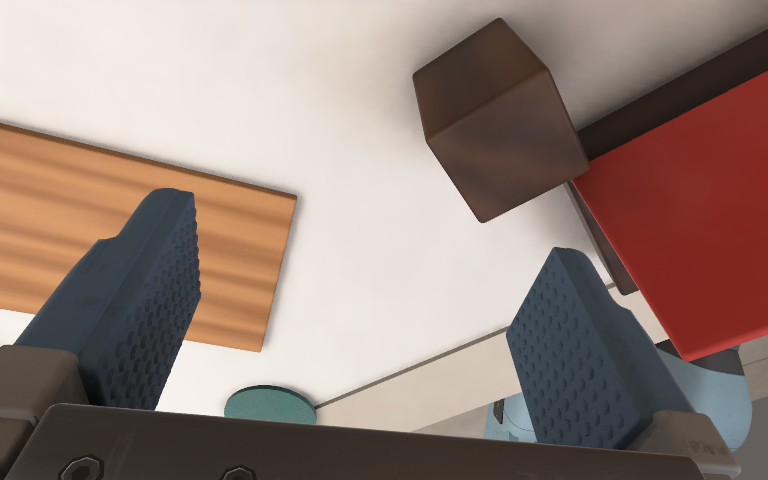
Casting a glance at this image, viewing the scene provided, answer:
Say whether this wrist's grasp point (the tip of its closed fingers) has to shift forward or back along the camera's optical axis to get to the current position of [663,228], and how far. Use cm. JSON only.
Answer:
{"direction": "forward", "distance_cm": 8.5}

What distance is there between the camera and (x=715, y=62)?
0.874 feet

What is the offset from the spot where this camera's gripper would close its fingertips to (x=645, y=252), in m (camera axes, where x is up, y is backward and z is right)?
(0.003, -0.084, 0.126)

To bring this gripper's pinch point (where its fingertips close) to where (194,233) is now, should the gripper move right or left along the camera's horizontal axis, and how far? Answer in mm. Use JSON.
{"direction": "left", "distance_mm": 45}

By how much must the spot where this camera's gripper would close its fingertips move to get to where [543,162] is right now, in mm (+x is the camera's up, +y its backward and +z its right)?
(46, -86, 79)

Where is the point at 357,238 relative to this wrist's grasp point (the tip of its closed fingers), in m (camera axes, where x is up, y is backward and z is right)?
(0.010, -0.226, -0.017)

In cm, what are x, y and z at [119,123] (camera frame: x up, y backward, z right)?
(7.5, -29.4, -17.0)

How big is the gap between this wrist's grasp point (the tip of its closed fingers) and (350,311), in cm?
28.4

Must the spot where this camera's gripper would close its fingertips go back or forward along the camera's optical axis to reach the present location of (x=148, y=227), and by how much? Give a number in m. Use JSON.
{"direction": "back", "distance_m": 0.033}

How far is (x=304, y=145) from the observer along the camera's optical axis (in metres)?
0.307

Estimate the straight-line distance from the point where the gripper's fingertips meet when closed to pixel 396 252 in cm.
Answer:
23.7

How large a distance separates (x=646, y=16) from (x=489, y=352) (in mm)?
301

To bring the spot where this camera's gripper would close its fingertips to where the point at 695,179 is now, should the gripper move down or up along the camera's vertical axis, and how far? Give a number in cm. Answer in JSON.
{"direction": "up", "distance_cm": 3.8}

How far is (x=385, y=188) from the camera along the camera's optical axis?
329mm

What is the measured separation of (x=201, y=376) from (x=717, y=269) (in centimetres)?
44.1

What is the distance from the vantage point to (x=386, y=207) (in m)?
0.340

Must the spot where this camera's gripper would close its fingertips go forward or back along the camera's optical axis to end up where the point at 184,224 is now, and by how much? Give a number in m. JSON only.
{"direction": "back", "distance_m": 0.022}

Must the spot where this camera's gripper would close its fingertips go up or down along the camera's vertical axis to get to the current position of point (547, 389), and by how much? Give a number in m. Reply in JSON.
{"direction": "down", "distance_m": 0.029}

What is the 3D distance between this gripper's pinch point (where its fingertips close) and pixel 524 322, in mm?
49
